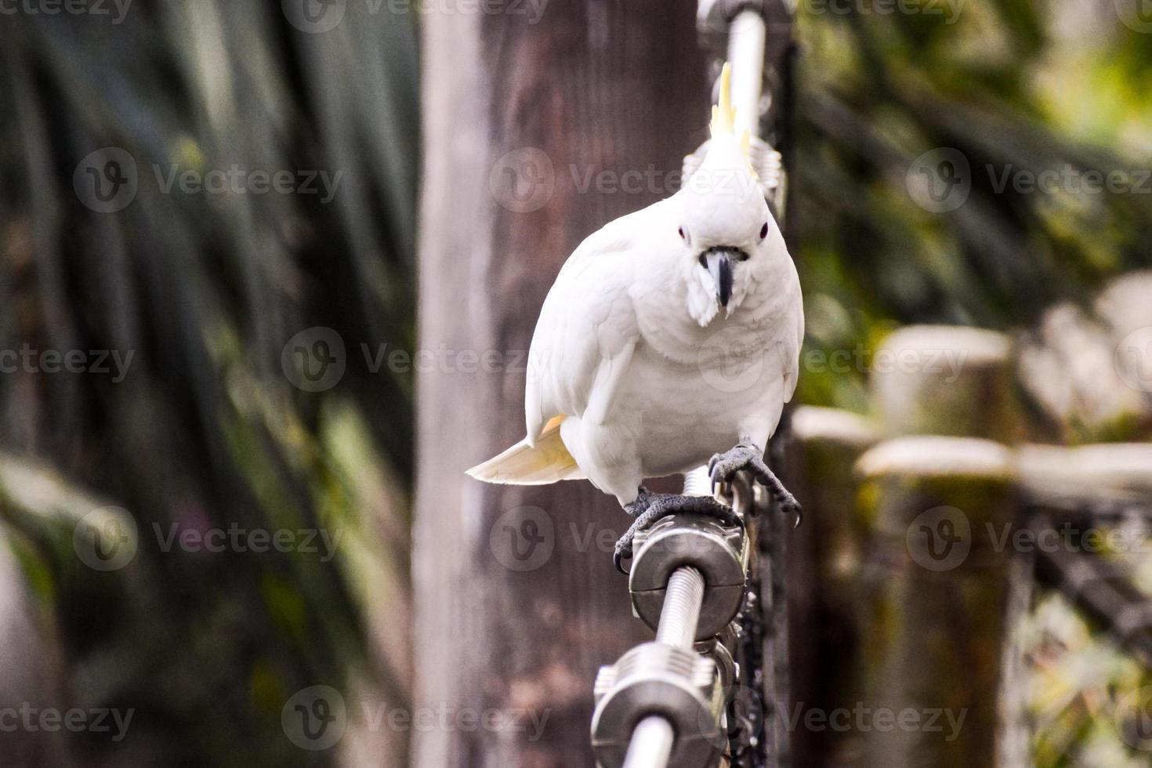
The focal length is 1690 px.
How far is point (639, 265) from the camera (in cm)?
121.8
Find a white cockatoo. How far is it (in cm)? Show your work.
Pixel: (664, 345)
Endpoints: (595, 486), (727, 68)
Span in the image = √((727 − 595)² + (486 − 68)²) = 438 px
Real span ≈ 32.1 cm
Distance from the camera = focal length × real span / span in the image = 1690 × 32.1 / 438 = 123.9 cm
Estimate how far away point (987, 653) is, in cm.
170.2
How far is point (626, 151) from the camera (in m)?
1.55
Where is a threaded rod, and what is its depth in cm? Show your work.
Pixel: (681, 608)
Endpoints: (673, 645), (690, 568)
Span in the image = √((690 − 673)² + (645 − 568)²) = 79 px
Real span ≈ 4.5 cm
Distance from the camera = focal length × real span / span in the image = 1690 × 4.5 / 79 = 96.3 cm
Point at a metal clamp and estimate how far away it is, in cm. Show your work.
Pixel: (696, 554)
Endpoints: (632, 569), (747, 566)
Span in the image = √((747 − 632)² + (569 − 566)²) = 115 px
Real span ≈ 6.8 cm
Distance from the camera = focal length × real span / span in the image = 1690 × 6.8 / 115 = 99.9 cm
